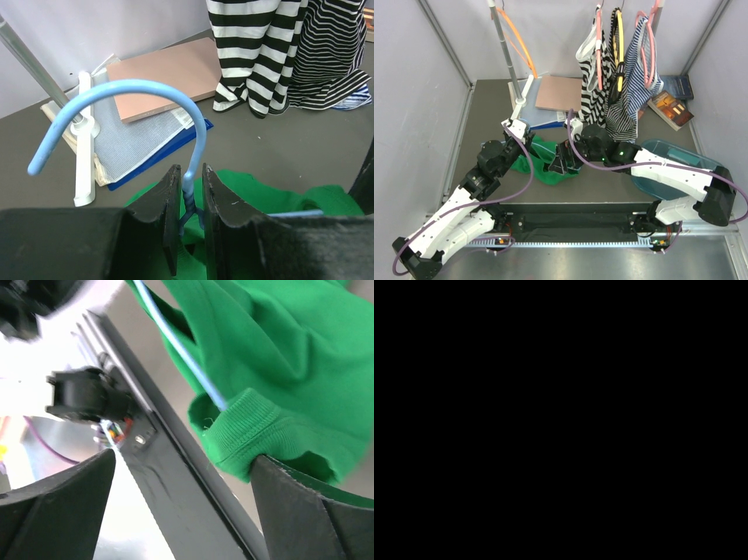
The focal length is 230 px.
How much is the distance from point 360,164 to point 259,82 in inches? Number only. 9.3
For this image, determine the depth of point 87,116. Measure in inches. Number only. 20.1
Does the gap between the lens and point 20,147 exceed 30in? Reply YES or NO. NO
